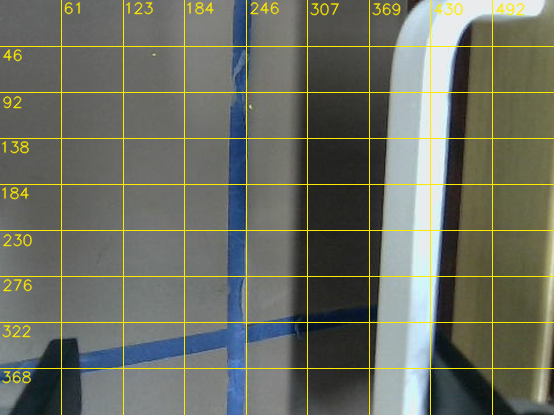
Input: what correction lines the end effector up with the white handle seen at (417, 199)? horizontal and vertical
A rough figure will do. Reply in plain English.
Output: Needs 4 centimetres right and 5 centimetres up to point at the white handle seen at (417, 199).
